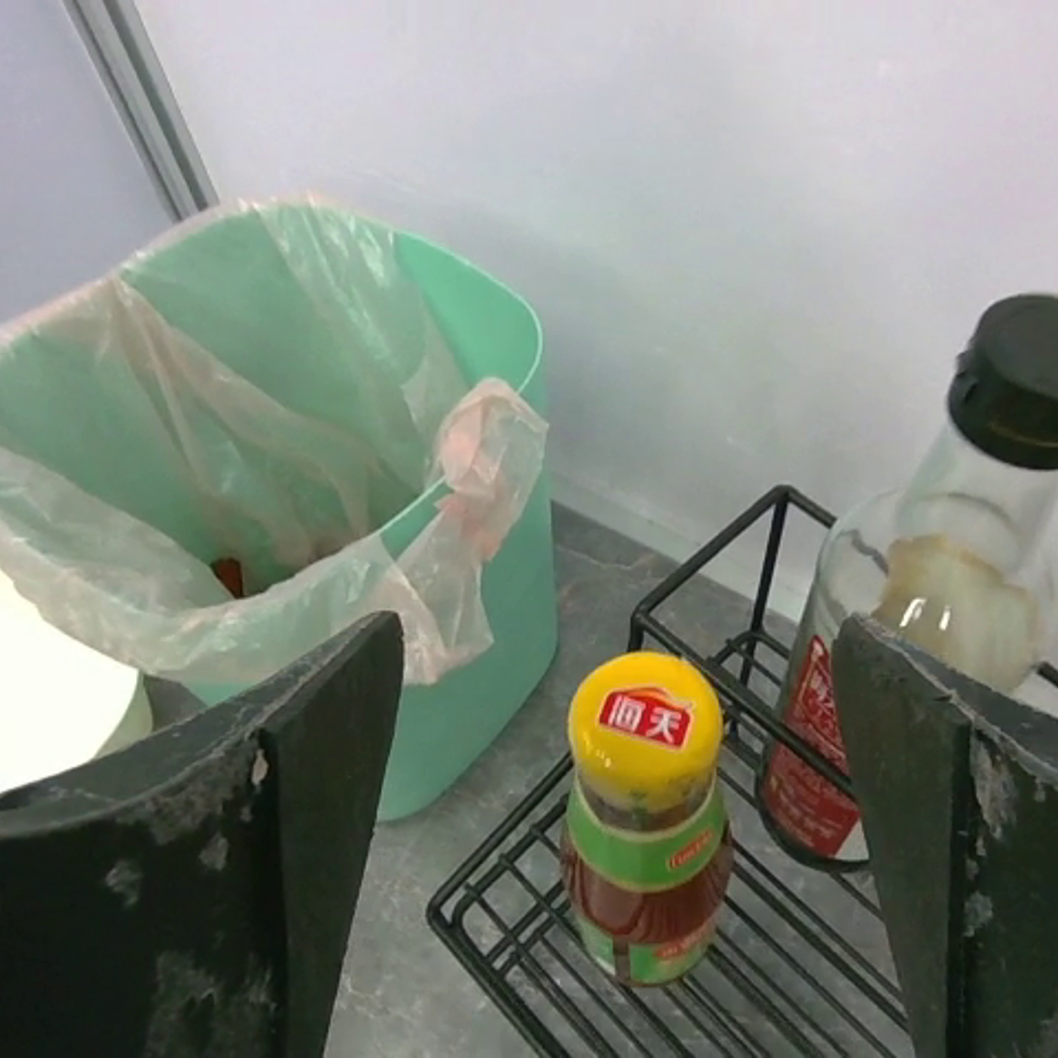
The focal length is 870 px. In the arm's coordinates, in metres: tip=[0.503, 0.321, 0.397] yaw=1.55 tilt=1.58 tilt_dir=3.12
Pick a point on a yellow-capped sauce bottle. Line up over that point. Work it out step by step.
Yellow-capped sauce bottle: at (646, 849)
Going straight down, the gripper lands at: (615, 743)
Error right in the image: about 0.007 m
Error up in the image: about -0.008 m
Image right, in the arm's axes = (cos(yaw), sin(yaw)) = (cos(1.55), sin(1.55)) = (0.021, 1.000)
Image up, in the arm's axes = (-sin(yaw), cos(yaw)) = (-1.000, 0.021)
Move = error right * image right + error up * image up = 0.007 * (0.021, 1.000) + (-0.008) * (-1.000, 0.021) = (0.008, 0.007) m
Goal = tip + move = (0.503, 0.321) + (0.008, 0.007) = (0.511, 0.328) m
Length of the move = sqrt(0.008^2 + 0.007^2) = 0.011 m
Lined up before the move (within 0.02 m)? 0.011 < 0.02, so yes
